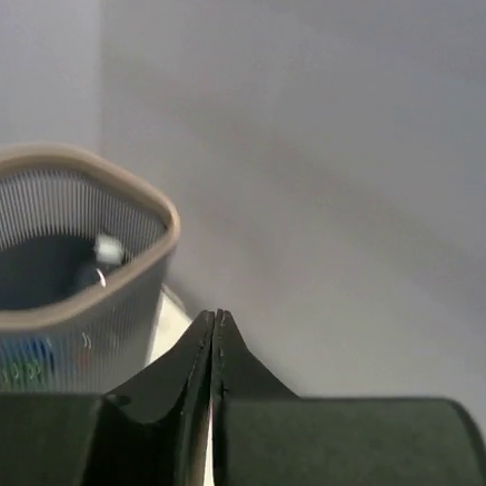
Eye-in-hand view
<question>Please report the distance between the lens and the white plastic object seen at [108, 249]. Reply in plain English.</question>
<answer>The range from the camera to the white plastic object seen at [108, 249] is 553 millimetres.</answer>
